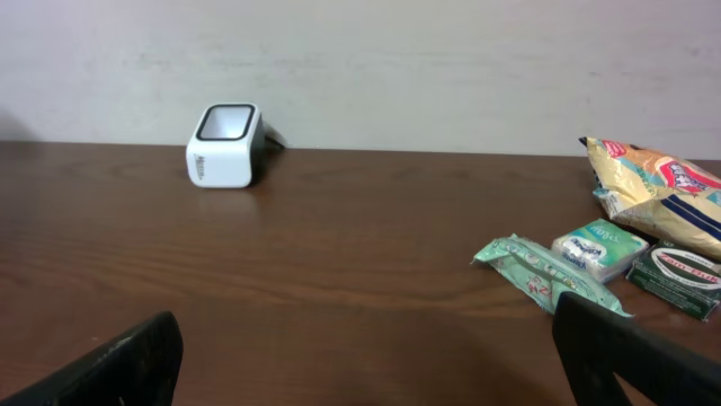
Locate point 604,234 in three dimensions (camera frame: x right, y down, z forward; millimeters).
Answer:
(229, 30, 336)

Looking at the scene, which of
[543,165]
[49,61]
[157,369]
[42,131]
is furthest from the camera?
[42,131]

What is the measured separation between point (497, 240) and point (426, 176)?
20.6cm

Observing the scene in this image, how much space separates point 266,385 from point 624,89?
23.19 inches

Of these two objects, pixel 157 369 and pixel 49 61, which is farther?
pixel 49 61

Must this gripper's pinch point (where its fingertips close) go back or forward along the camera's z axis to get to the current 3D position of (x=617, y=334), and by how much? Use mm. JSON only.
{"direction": "back", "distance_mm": 23}

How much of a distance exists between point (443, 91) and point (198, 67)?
1.256ft

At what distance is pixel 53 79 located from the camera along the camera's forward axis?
2.013 feet

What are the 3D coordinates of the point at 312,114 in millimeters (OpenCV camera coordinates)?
(-72, -140, 591)

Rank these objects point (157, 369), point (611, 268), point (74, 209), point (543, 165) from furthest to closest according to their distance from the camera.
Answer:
1. point (543, 165)
2. point (74, 209)
3. point (611, 268)
4. point (157, 369)

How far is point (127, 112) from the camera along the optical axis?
2.061 ft

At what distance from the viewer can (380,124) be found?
1.921 feet

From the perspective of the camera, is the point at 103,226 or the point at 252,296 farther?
the point at 103,226

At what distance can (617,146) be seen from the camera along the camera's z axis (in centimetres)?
41.6

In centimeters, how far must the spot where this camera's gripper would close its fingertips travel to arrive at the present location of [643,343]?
6.1

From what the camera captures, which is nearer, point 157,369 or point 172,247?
point 157,369

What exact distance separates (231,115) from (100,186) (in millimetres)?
212

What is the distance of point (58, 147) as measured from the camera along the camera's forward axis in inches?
25.36

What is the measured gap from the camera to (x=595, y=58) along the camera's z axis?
0.499m

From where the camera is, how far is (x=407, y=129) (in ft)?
1.914

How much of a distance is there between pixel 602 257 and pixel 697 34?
38.7 centimetres

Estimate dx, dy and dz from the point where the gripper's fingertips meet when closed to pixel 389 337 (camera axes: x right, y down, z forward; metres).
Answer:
(0.026, 0.074, 0.196)

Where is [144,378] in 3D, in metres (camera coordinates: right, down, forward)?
(-0.044, 0.037, 0.076)

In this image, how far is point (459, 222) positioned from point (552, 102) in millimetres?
265

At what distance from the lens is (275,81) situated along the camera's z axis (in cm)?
57.1

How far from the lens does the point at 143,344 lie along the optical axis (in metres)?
0.076

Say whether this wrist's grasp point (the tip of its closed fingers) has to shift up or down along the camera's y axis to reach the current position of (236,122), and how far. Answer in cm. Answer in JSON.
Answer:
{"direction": "up", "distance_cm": 14.7}
